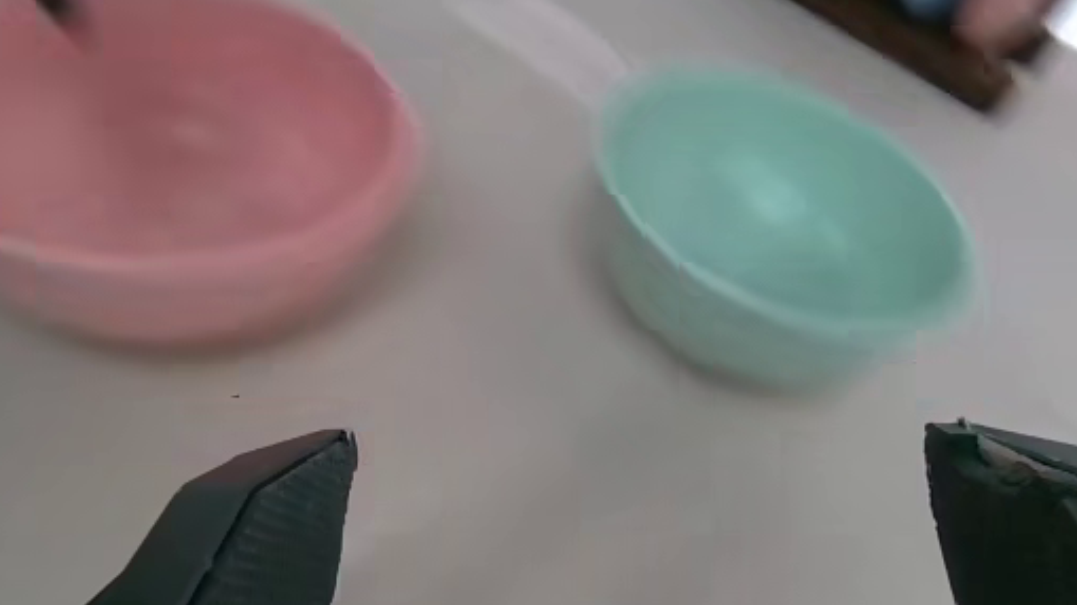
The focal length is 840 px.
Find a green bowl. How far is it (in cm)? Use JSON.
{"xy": [777, 246], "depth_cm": 33.5}
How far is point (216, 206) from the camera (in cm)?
27.1
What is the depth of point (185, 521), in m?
0.07
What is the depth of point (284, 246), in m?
0.21
